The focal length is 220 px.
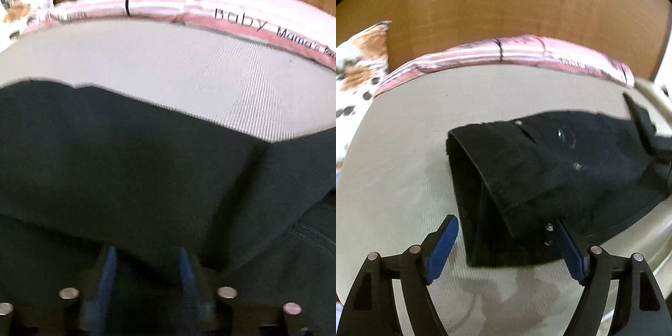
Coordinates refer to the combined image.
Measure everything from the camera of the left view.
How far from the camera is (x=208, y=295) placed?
75mm

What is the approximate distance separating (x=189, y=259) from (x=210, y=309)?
3.6cm

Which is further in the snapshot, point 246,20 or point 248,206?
point 246,20

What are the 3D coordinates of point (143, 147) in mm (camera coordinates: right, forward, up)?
(-21, 193, 18)

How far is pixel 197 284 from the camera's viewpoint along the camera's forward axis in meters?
0.08

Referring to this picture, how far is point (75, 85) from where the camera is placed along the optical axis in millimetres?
276

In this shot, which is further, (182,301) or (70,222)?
(70,222)

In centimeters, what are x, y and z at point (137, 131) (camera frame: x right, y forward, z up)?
(-2.7, 20.3, 3.4)

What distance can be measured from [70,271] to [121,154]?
4.07 inches

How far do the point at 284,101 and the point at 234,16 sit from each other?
20.0cm

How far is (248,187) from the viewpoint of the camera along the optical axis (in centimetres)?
16.0

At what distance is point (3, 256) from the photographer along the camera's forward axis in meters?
0.14

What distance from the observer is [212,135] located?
202 millimetres

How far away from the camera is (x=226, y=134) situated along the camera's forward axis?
0.669ft

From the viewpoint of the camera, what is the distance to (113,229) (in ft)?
0.49

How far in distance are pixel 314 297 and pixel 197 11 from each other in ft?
1.46

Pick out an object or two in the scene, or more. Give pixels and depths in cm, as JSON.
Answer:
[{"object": "pants", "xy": [112, 170], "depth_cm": 17.9}]

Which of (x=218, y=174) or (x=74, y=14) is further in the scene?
(x=74, y=14)
